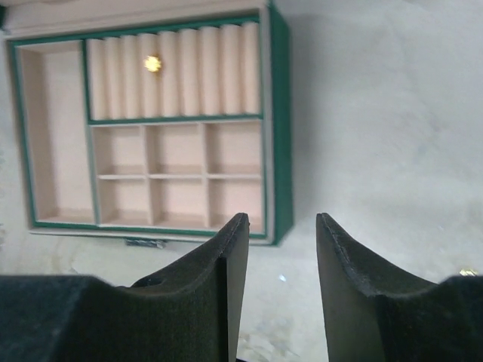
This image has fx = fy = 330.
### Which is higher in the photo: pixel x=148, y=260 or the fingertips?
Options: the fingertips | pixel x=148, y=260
the fingertips

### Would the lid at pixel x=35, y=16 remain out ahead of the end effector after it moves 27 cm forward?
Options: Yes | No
No

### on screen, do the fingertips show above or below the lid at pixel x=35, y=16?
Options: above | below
below

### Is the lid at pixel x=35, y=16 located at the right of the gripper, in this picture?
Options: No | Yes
No

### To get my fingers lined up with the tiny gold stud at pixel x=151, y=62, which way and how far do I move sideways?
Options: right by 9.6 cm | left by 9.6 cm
left by 9.6 cm

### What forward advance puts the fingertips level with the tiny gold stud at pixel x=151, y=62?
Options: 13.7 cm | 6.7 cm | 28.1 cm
13.7 cm

